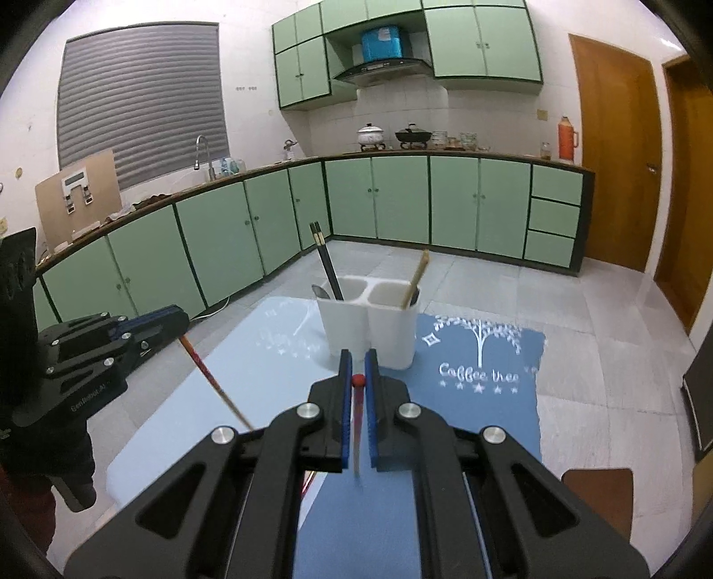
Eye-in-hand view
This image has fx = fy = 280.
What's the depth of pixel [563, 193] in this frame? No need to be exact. 4 feet.
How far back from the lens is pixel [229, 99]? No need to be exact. 6 feet.
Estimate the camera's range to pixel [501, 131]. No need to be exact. 6 feet.
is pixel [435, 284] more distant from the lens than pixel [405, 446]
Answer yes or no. Yes.
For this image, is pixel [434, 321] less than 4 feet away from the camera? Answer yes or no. Yes.
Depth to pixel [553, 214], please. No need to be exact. 5 feet.
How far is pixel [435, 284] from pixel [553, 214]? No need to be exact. 3 feet.
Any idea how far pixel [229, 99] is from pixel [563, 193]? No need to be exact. 9 feet.
